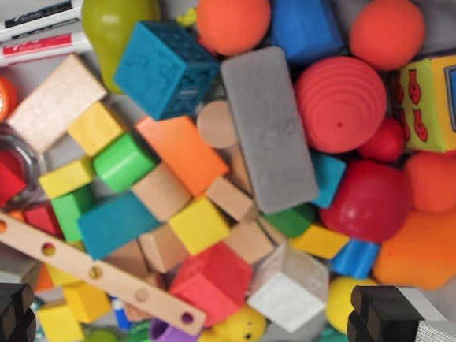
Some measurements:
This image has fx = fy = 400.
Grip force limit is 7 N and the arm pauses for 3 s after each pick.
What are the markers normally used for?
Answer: They are used for writing or drawing.
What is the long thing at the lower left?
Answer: It is a light wooden strip with a row of holes in it.
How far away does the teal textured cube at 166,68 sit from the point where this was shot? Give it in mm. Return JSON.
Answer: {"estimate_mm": 306}
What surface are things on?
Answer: They are spread over a light grey surface.
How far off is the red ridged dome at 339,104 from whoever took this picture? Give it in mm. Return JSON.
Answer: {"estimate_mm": 322}
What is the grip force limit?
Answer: 7 N
